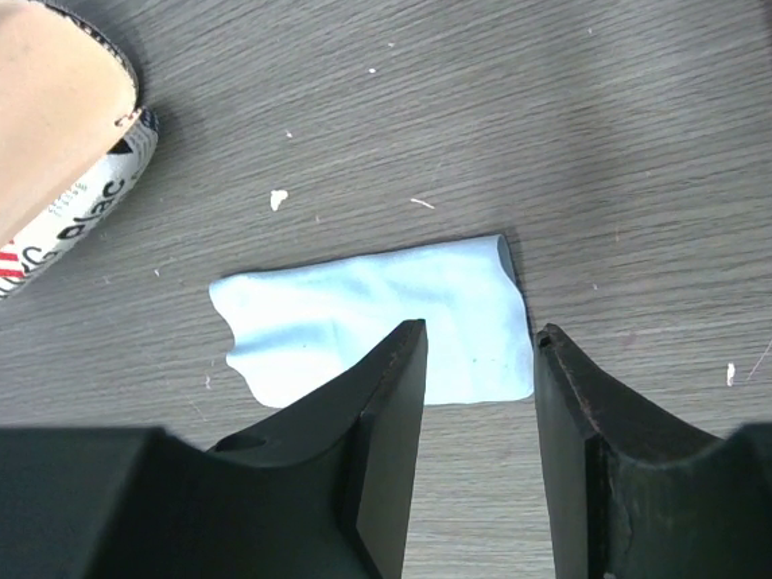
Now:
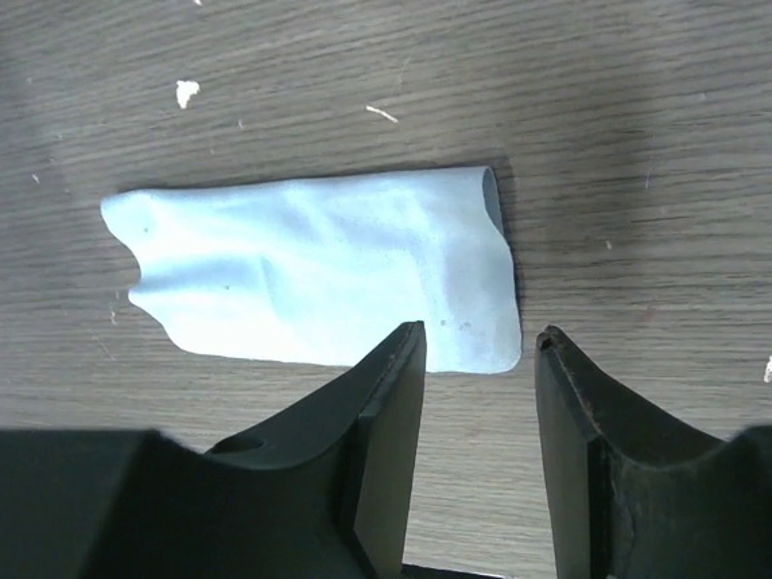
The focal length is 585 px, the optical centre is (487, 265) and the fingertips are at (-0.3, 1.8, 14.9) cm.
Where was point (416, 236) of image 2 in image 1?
[451, 292]
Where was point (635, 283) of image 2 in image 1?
[618, 314]
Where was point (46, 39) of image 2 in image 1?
[177, 169]
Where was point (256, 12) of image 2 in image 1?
[331, 139]
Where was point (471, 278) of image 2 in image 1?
[495, 321]
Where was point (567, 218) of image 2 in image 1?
[563, 269]
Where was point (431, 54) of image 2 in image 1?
[456, 159]
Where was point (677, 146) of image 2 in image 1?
[634, 208]
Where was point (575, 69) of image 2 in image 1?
[558, 161]
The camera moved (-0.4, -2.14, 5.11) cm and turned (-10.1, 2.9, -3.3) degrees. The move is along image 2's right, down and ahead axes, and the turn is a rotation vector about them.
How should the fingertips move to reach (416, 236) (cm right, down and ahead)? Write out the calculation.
Same point in image 1: (451, 292)
Lens distortion: small
Corrected for the turn = (451, 292) rotated by (10.1, -2.9, 3.3) degrees = (422, 185)
Parallax in y = 185 - 236 = -51 px
Pixels from centre = 185 - 265 = -80 px
Depth = (focal length * move down - pixels from centre * move ahead) / parallax = (585 * (-2.14) - (-80) * 5.11) / (-51) = (-1251.9 - (-408.8)) / (-51) = -843.1 / (-51) = 16.5 cm
Right of the camera = (x - centre x) * depth / focal length = (416 - 487) * 16.5 / 585 = -2.0 cm
Down from the camera = (y - centre y) * depth / focal length = (236 - 265) * 16.5 / 585 = -0.8 cm
From the fingertips = (right, down, depth) - fingertips = (-2.0, -0.8, 16.5) - (-0.3, 1.8, 14.9) = (-1.7, -2.6, 1.6) cm
Between the fingers? no
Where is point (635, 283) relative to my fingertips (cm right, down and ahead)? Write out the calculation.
Same point in image 1: (618, 314)
Lens distortion: small
Corrected for the turn = (618, 314) rotated by (10.1, -2.9, 3.3) degrees = (587, 217)
Parallax in y = 217 - 283 = -66 px
Pixels from centre = 217 - 265 = -48 px
Depth = (focal length * move down - pixels from centre * move ahead) / parallax = (585 * (-2.14) - (-48) * 5.11) / (-66) = (-1251.9 - (-245.28)) / (-66) = -1006.62 / (-66) = 15.3 cm
Right of the camera = (x - centre x) * depth / focal length = (635 - 487) * 15.3 / 585 = 3.9 cm
Down from the camera = (y - centre y) * depth / focal length = (283 - 265) * 15.3 / 585 = 0.5 cm
From the fingertips = (right, down, depth) - fingertips = (3.9, 0.5, 15.3) - (-0.3, 1.8, 14.9) = (4.2, -1.3, 0.4) cm
Between the fingers? maybe
